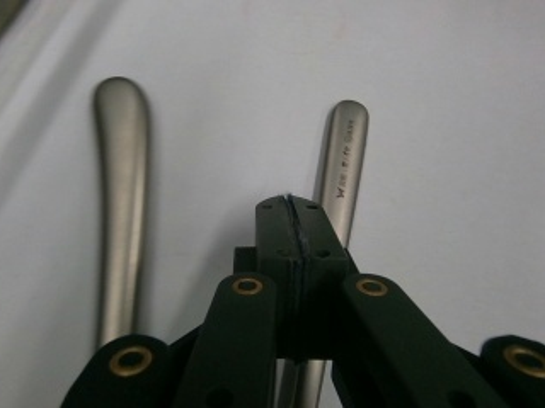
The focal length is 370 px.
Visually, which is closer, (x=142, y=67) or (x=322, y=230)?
(x=322, y=230)

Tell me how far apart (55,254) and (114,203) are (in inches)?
0.90

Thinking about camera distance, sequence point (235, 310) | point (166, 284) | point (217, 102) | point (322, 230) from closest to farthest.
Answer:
point (235, 310) < point (322, 230) < point (166, 284) < point (217, 102)

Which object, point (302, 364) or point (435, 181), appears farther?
point (435, 181)

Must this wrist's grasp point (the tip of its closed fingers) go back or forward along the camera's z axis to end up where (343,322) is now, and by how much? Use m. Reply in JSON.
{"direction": "back", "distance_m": 0.043}

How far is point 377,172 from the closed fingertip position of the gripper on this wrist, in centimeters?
3.7

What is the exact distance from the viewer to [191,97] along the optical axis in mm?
127

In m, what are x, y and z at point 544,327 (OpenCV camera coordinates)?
(0.080, 0.037, 0.113)

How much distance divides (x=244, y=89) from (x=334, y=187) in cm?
4.7

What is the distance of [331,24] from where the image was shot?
0.14 metres

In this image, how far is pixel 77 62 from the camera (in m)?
0.13

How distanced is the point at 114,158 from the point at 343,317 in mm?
82

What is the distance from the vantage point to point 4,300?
10.0 cm

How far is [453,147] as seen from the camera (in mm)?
130

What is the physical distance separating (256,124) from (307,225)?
5.2cm

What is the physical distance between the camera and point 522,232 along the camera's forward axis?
0.12 metres

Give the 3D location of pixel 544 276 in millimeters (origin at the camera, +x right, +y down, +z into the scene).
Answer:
(84, 22, 118)

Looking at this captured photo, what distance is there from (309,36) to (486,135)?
2.87 inches

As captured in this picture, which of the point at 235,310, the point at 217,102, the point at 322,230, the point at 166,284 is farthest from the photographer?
the point at 217,102

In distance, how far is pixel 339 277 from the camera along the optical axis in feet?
0.25

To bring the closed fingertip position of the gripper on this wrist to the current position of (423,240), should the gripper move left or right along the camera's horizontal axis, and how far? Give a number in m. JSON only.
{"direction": "right", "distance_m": 0.043}

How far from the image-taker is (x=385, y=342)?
5.8 centimetres

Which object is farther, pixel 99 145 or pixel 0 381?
pixel 99 145

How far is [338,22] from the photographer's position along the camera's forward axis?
14.4 cm

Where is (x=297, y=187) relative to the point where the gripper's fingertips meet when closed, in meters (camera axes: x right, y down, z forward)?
(0.004, -0.013, 0.006)

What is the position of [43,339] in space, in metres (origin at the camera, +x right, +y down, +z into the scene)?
(-0.063, 0.037, 0.097)

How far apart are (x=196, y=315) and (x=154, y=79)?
0.268ft
